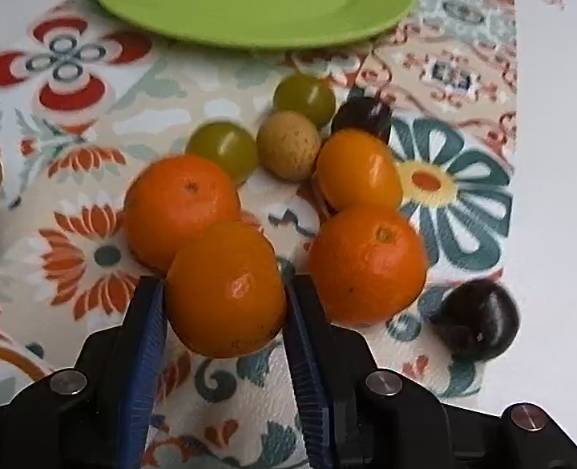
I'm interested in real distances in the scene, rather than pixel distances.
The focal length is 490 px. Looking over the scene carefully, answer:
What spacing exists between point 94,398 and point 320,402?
1.51 inches

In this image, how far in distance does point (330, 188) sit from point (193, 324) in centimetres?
8.9

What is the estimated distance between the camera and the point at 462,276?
18.5 centimetres

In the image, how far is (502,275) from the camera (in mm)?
186

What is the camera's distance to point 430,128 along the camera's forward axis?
230mm

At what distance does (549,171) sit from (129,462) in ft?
0.750

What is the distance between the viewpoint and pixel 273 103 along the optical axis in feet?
0.694

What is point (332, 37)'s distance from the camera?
0.232 metres

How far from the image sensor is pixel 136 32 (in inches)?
10.00

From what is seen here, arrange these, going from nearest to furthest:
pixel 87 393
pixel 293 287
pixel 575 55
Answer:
1. pixel 87 393
2. pixel 293 287
3. pixel 575 55

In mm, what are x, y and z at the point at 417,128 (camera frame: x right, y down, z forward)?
(63, -49, 229)

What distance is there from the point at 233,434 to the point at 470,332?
8.0 cm

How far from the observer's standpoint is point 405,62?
0.263 m

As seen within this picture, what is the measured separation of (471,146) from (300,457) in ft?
0.536

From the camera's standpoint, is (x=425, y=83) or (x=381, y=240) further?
(x=425, y=83)

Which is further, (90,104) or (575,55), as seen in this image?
(575,55)

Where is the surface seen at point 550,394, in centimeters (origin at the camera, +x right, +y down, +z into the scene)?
(9.7, 6.2, 15.8)

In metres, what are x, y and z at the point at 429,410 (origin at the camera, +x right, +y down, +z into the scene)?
(0.024, 0.030, 0.077)

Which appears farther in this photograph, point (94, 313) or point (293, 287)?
point (94, 313)

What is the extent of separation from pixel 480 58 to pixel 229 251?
0.239m

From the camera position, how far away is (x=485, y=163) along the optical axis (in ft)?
0.730

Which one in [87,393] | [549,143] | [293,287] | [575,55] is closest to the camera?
[87,393]

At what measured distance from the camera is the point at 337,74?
0.248m
